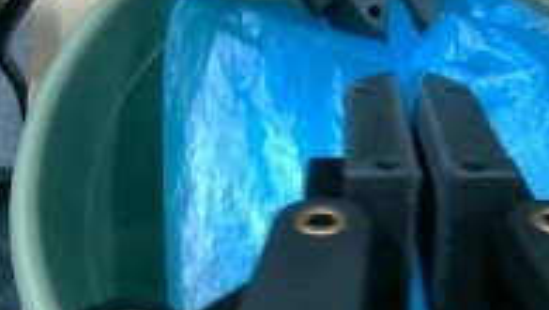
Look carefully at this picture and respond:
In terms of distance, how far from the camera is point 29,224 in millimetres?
182

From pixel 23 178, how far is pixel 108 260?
0.042 meters

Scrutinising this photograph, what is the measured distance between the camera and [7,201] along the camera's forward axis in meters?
0.457

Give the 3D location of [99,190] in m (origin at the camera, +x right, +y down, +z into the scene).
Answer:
(-0.058, 0.011, 0.217)

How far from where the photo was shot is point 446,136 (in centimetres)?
8.4

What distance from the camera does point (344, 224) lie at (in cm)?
7.1

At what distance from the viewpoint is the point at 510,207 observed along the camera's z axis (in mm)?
75

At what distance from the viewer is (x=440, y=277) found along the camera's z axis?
80 mm

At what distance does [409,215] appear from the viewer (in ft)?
0.256

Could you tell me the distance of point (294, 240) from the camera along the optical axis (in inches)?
2.70

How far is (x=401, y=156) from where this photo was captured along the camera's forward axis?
0.265ft

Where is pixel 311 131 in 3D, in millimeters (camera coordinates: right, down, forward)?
(10, -6, 158)

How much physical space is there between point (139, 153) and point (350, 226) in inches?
6.79

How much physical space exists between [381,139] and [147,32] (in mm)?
159

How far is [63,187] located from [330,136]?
3.61 inches

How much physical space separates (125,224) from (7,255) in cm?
24.4

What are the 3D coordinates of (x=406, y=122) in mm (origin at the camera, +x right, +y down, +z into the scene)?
(20, -5, 93)
